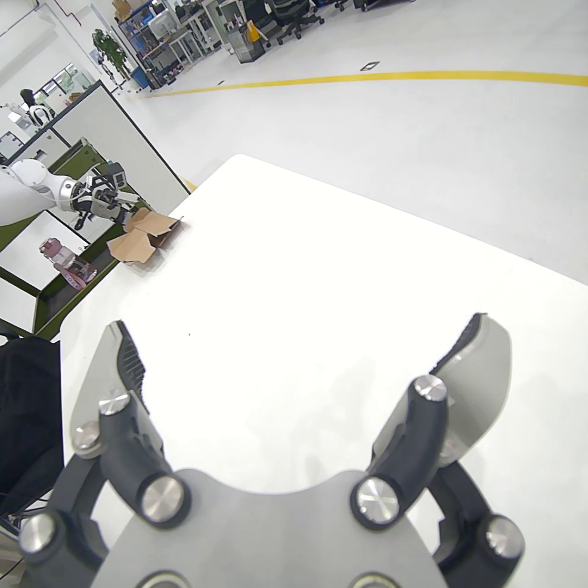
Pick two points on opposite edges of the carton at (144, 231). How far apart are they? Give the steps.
Actual span ≈ 13.4 cm
Edge pixels: (119, 259), (162, 214)
Apparent span = sqrt((162 - 119)^2 + (259 - 214)^2) = 62 px
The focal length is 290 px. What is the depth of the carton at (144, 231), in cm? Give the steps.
Distance = focal length * actual span / apparent span = 290 * 13.4 / 62 = 62.7 cm
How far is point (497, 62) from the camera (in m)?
1.50
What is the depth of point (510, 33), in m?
1.61
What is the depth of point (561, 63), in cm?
129.6
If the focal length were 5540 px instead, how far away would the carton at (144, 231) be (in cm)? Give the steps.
Distance = focal length * actual span / apparent span = 5540 * 13.4 / 62 = 1197.4 cm
